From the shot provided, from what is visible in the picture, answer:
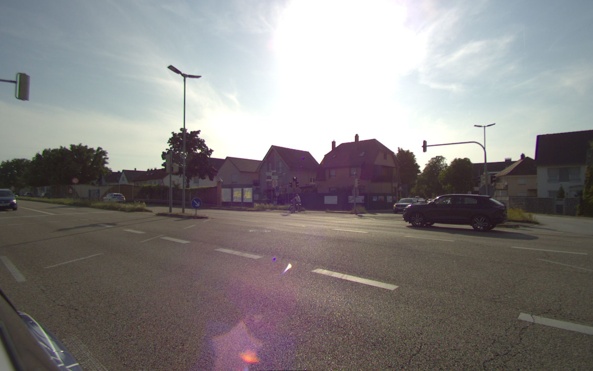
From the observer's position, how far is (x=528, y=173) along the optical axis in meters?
60.0

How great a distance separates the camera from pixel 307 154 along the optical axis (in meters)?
65.9

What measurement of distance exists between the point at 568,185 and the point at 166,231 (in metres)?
44.9

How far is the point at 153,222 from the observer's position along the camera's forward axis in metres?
14.5

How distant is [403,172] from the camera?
193 ft

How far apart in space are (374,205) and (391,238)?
3128 cm

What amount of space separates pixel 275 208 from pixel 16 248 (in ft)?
89.0

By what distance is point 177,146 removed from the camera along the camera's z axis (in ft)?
163

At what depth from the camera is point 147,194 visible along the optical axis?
46.9 meters

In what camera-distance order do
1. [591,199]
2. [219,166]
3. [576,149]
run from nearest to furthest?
[591,199]
[576,149]
[219,166]

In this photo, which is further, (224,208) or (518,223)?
(224,208)

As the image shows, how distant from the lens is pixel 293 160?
59318 millimetres

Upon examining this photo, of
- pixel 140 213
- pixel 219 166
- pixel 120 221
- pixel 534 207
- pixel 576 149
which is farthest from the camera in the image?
pixel 219 166

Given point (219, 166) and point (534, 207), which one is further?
point (219, 166)

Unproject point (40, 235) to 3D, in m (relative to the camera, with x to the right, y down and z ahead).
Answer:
(-8.53, 1.67, 10.46)

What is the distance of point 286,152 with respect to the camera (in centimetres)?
6036

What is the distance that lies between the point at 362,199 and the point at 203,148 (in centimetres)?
2715

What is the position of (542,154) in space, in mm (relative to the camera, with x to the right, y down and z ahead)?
(31829, -3756, 39172)

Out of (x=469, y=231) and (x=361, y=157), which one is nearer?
(x=469, y=231)

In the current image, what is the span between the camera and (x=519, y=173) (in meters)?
60.6

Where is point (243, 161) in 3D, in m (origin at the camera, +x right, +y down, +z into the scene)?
(-11.23, -5.17, 70.91)

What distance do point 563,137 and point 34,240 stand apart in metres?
53.6

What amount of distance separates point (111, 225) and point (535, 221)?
56.5 ft
